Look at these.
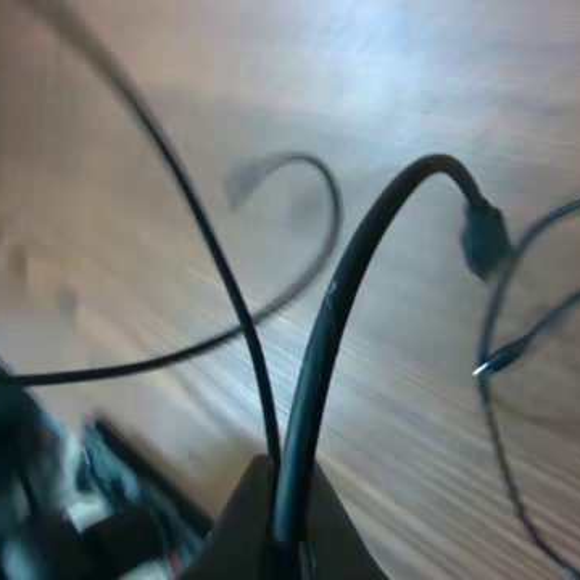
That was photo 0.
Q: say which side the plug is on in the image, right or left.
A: right
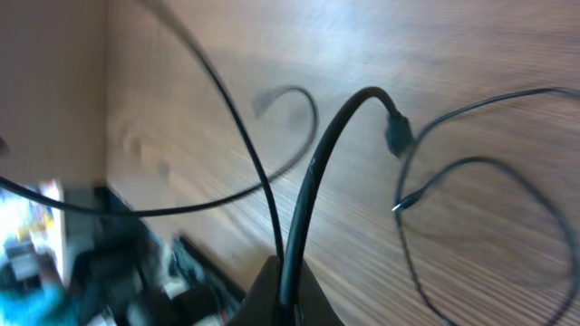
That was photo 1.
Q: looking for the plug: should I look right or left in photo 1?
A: right
